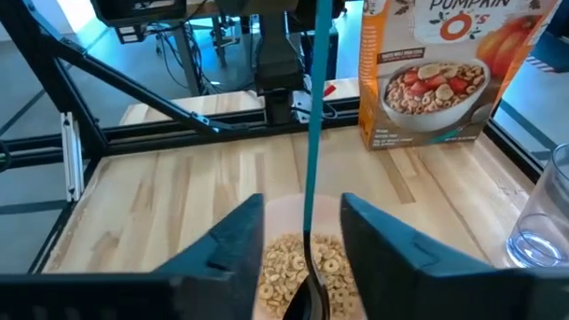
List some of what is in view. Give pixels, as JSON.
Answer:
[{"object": "spoon", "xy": [312, 160]}]

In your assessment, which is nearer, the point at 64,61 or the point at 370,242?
the point at 370,242

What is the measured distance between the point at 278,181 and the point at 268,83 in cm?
16.5

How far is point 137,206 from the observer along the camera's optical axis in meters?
0.495

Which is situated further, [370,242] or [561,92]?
[561,92]

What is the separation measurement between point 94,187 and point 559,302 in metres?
0.630

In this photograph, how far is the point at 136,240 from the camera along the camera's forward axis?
44.5cm

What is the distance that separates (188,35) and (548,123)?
88.72 inches

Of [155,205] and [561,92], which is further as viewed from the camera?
[561,92]

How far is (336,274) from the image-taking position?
344 mm

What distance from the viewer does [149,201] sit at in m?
0.501

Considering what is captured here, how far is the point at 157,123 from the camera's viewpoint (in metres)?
0.642

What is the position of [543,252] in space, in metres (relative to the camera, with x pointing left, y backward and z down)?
(-0.287, -0.335, 0.102)

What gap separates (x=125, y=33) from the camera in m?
1.675

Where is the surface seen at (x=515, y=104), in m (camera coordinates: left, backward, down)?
(-1.621, -2.121, -0.392)

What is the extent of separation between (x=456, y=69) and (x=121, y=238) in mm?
560

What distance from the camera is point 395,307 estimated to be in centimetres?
7.0

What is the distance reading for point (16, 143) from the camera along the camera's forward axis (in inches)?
25.05
